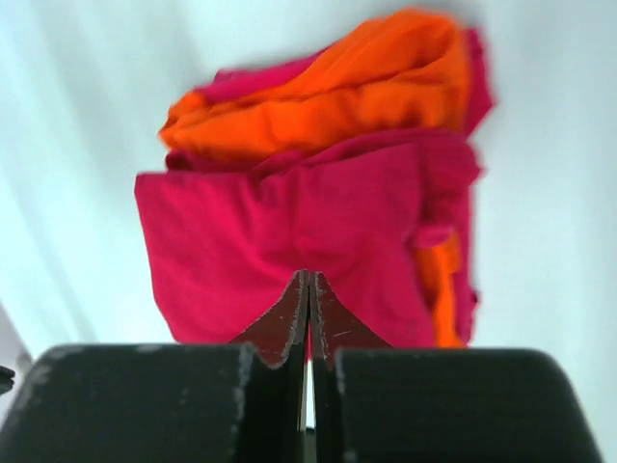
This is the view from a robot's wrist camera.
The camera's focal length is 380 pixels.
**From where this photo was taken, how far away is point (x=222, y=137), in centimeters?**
Roughly 27.4 cm.

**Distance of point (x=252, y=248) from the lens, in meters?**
0.260 m or so.

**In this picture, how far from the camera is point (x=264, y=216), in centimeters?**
Depth: 25.0 cm.

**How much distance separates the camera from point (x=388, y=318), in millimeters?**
Roughly 248 mm from the viewpoint.

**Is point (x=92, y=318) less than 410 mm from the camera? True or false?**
False

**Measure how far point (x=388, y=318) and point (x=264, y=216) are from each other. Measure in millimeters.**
Close to 106 mm.

